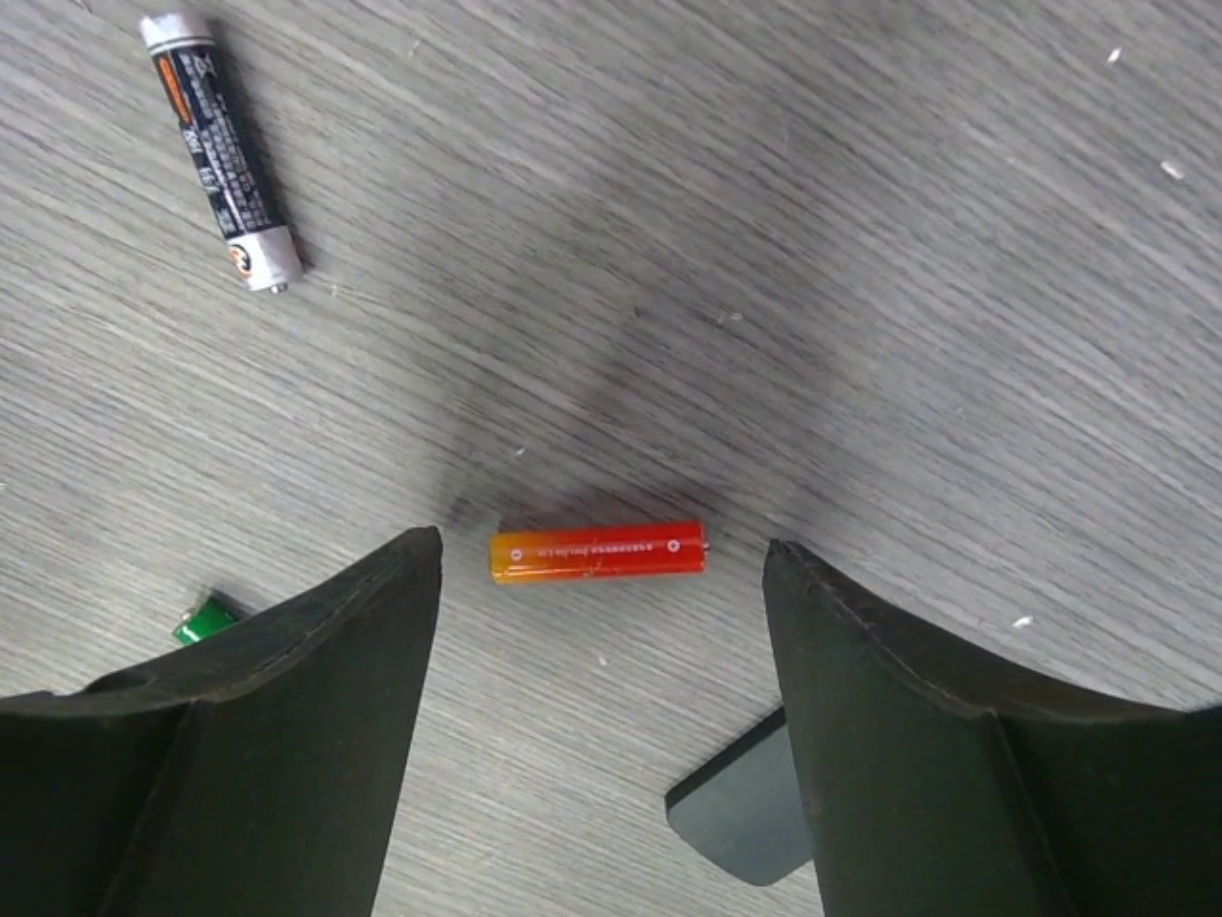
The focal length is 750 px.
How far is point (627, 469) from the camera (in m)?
0.15
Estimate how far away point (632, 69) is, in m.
0.12
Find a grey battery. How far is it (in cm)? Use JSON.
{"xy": [180, 39], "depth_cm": 11.2}
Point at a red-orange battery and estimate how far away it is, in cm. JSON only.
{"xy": [655, 549], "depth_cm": 14.5}
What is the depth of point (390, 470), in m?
0.15
